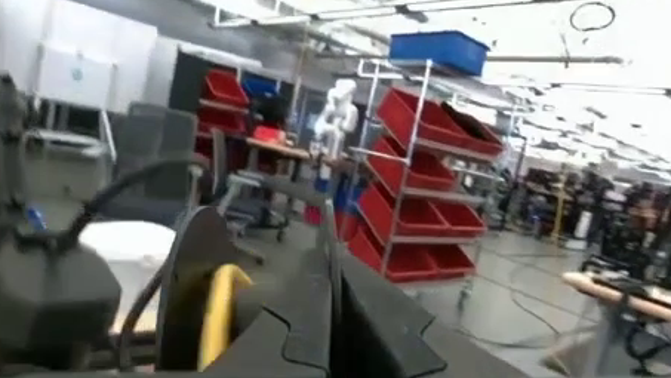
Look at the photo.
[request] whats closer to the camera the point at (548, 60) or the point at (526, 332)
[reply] The point at (526, 332).
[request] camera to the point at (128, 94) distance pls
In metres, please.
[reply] 4.49m.
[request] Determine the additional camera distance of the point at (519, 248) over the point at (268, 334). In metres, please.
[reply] 5.66m.
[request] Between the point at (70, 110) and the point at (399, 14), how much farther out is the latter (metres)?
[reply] 0.72m.
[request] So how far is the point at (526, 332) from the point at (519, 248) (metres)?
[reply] 2.20m.
